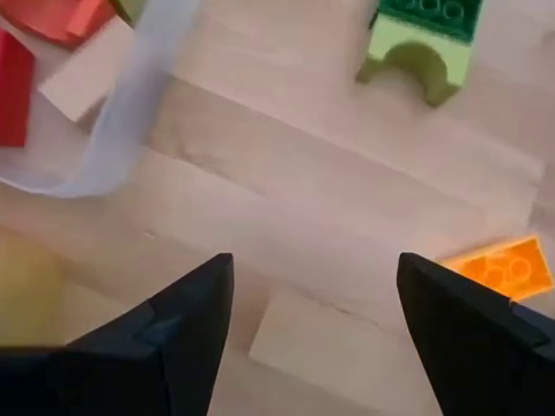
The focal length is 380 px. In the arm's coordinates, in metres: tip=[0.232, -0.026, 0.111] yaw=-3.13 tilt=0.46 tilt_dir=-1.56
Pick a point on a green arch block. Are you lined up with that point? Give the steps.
Green arch block: pixel (422, 45)
Spot straight below the gripper: (302, 259)
Gap right in the picture: about 0.072 m
Gap up in the picture: about 0.129 m
Picture right, in the arm's axes = (cos(yaw), sin(yaw)) = (cos(-3.13), sin(-3.13)) = (-1.000, -0.012)
Picture up, in the arm's axes = (-sin(yaw), cos(yaw)) = (0.012, -1.000)
Move = gap right * picture right + gap up * picture up = 0.072 * (-1.000, -0.012) + 0.129 * (0.012, -1.000) = (-0.070, -0.130) m
New position = tip + move = (0.232, -0.026) + (-0.070, -0.130) = (0.162, -0.156) m
Length of the move = sqrt((-0.070)^2 + (-0.130)^2) = 0.148 m
Lined up (within 0.02 m)? 0.148 >= 0.02, so no
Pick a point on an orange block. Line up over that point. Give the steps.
Orange block: pixel (500, 267)
Spot straight below the gripper: (302, 259)
Gap right in the picture: about 0.113 m
Gap up in the picture: about -0.003 m
Picture right, in the arm's axes = (cos(yaw), sin(yaw)) = (cos(-3.13), sin(-3.13)) = (-1.000, -0.012)
Picture up, in the arm's axes = (-sin(yaw), cos(yaw)) = (0.012, -1.000)
Move = gap right * picture right + gap up * picture up = 0.113 * (-1.000, -0.012) + (-0.003) * (0.012, -1.000) = (-0.113, 0.002) m
New position = tip + move = (0.232, -0.026) + (-0.113, 0.002) = (0.119, -0.024) m
Length of the move = sqrt((-0.113)^2 + 0.002^2) = 0.113 m
Lined up before moving (within 0.02 m)? 0.113 >= 0.02, so no
